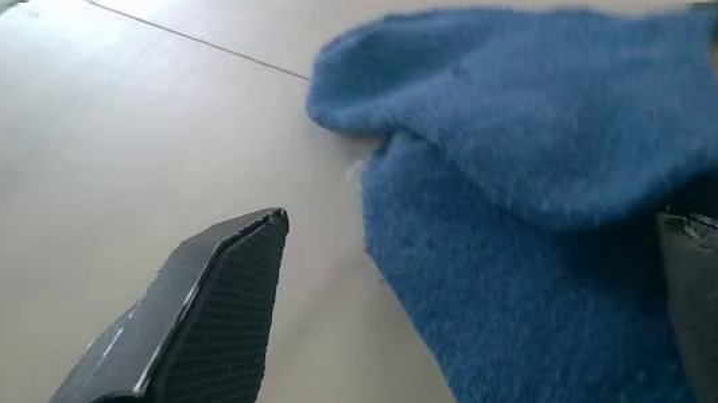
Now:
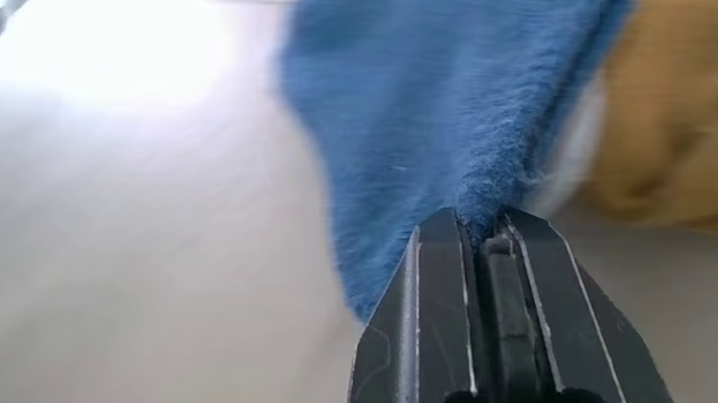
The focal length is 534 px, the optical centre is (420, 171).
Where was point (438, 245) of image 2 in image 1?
on the gripper
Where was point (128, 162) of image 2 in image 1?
[143, 258]
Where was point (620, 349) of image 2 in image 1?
on the gripper
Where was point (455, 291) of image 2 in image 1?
on the gripper
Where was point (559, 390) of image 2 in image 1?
on the gripper
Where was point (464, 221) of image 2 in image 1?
on the gripper
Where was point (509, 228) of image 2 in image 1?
on the gripper
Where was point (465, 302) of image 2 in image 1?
on the gripper
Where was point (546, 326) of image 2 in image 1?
on the gripper
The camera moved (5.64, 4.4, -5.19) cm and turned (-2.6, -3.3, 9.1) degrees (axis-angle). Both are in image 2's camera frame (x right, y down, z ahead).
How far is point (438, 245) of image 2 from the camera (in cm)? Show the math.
Match in image 1: it moves with the camera, so can't triangulate
Depth by eye: about 7.5 cm
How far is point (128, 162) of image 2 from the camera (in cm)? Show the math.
Match in image 1: (143, 258)
Lens distortion: small
Corrected for the turn = (143, 258) rotated by (2.6, 3.3, -9.1) degrees = (197, 270)
Parallax in y = 270 - 162 = 108 px
Pixels from centre = 270 - 171 = 99 px
Depth = (focal length * move down - pixels from centre * move ahead) / parallax = (534 * 4.4 - 99 * (-5.19)) / 108 = (2349.6 - (-513.81)) / 108 = 2863.41 / 108 = 26.5 cm
